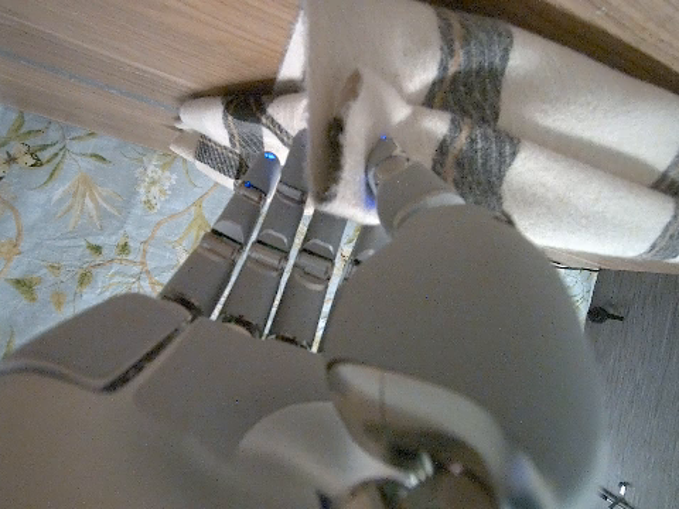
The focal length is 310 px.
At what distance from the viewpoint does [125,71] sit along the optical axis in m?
0.302

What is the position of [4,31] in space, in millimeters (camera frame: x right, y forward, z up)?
(-311, 271, 191)

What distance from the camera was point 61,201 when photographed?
1.754 ft

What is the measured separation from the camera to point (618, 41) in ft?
0.594

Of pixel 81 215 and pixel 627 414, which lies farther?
pixel 627 414

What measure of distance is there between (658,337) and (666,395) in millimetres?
260

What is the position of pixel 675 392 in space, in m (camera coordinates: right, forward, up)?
(1.622, 1.659, -0.624)

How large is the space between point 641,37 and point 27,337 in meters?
0.835

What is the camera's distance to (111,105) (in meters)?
0.401

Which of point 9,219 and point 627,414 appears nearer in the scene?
point 9,219

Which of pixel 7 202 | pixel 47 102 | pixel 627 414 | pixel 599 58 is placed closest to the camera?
pixel 599 58

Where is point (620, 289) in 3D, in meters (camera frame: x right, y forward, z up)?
(1.542, 1.879, -0.182)

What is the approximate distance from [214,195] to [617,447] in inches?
88.27

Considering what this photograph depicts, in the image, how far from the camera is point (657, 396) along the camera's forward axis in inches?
66.57

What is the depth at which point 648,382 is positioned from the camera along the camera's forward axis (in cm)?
172.0

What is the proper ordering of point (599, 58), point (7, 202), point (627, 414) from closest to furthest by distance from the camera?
point (599, 58)
point (7, 202)
point (627, 414)

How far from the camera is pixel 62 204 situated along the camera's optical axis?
1.759ft

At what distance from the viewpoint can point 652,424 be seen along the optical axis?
1671 mm

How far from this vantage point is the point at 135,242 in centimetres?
58.2

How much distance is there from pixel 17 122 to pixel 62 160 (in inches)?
3.37

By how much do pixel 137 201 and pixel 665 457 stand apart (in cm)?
242.2

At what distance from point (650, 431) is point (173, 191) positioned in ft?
7.662

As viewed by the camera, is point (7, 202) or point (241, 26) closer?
point (241, 26)
